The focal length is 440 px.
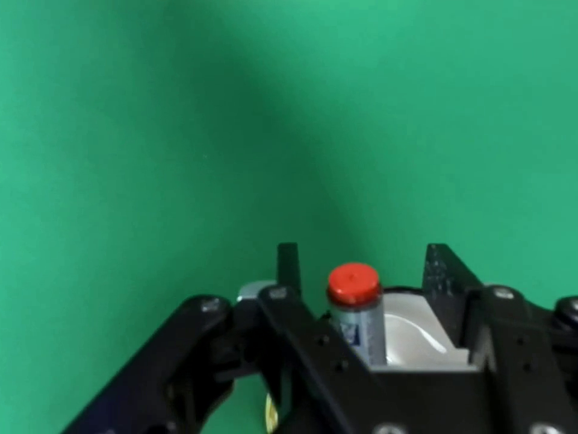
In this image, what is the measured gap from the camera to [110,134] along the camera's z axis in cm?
26.6

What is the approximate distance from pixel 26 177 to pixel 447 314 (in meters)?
0.231

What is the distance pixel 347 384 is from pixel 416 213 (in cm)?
21.4

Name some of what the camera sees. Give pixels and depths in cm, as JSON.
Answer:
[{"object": "red marker", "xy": [354, 285], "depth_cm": 15.3}]

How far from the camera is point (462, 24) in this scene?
34.9 centimetres

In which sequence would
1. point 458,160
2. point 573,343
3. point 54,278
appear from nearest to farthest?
point 573,343
point 54,278
point 458,160

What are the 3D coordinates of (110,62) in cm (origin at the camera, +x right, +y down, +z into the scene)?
(-11.5, -9.9, 28.3)

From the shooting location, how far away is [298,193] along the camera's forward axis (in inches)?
10.73

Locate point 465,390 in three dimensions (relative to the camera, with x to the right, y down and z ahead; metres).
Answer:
(0.036, 0.035, 0.091)

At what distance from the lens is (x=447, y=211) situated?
28.5 cm

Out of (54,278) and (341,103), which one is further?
(341,103)

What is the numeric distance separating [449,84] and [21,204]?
0.954 ft

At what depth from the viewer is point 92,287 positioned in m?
0.233

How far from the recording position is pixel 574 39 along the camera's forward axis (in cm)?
36.2

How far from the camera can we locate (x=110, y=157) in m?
0.260

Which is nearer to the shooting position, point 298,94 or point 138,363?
point 138,363

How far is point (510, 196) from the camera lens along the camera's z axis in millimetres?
299

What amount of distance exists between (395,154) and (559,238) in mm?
122
